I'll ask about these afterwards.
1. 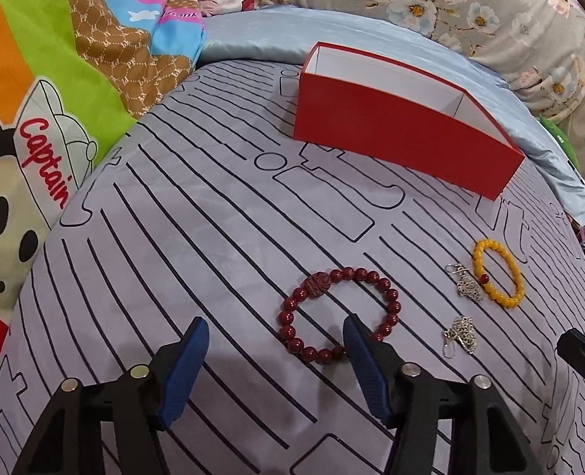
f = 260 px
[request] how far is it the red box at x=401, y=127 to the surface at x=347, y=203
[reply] Approximately 8.7 cm.
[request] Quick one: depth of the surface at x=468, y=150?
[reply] 18.7 cm or so.
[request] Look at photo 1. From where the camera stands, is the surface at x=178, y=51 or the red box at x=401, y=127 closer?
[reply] The red box at x=401, y=127, I think.
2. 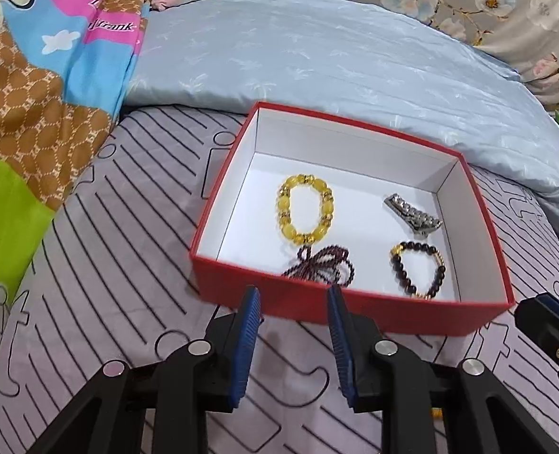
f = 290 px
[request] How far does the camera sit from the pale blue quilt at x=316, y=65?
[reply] 41.1 cm.
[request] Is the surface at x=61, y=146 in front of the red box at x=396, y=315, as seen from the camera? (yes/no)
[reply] No
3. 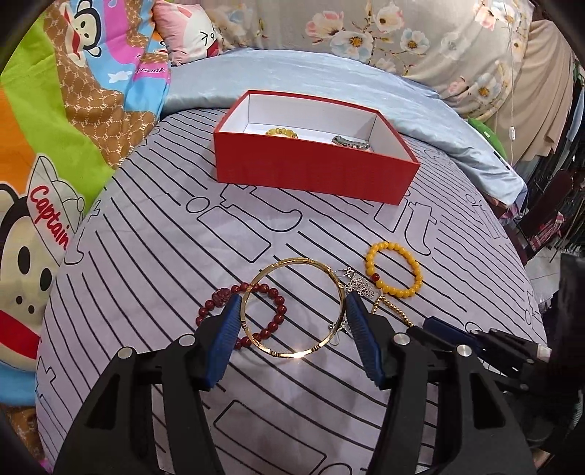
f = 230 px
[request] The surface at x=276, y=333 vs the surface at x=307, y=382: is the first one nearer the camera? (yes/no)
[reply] No
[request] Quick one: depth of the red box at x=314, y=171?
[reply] It's about 23.3 cm away.
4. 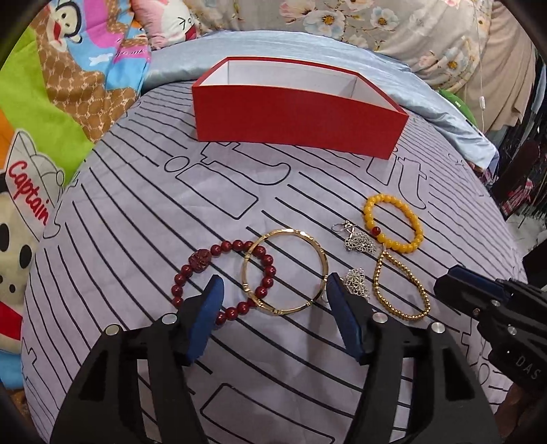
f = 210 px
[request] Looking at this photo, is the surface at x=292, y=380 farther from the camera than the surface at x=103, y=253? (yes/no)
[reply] No
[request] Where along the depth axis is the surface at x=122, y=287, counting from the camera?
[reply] 11.3 cm, roughly.
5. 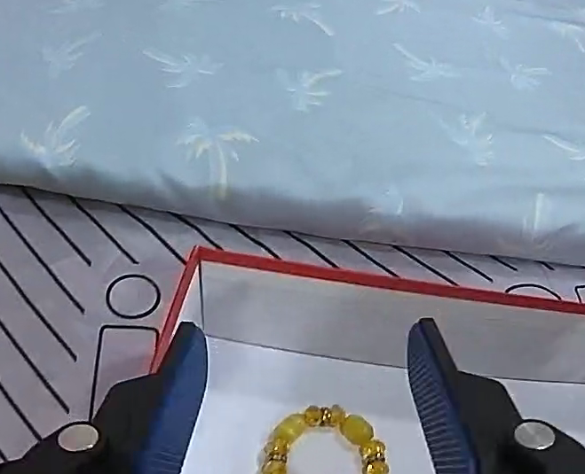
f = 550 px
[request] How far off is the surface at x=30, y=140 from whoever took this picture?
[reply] I'd estimate 26.9 cm.
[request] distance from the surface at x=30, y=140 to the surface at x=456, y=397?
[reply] About 25.8 cm, straight-line.
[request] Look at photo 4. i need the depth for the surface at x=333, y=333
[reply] Roughly 11.4 cm.
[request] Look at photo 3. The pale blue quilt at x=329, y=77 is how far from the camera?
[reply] Maybe 59.9 cm.
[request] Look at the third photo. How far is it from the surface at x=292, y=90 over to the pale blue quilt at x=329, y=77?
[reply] Roughly 31.0 cm.
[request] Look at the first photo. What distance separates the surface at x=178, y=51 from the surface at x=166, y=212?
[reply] 34.1 cm or so.
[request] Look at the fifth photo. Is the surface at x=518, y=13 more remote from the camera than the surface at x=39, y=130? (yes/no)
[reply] Yes
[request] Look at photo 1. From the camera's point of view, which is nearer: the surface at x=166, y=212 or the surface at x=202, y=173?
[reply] It looks like the surface at x=166, y=212 is nearer.
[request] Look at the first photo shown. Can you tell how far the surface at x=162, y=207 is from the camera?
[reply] Roughly 16.0 cm.
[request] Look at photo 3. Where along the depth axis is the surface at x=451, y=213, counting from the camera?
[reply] Roughly 27.8 cm from the viewpoint.
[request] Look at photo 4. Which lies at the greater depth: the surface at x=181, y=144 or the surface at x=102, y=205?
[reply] That would be the surface at x=181, y=144.
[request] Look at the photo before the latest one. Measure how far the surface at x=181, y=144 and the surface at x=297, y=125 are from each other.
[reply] I'd say 12.7 cm.
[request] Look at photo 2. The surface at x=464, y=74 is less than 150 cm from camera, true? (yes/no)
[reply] Yes
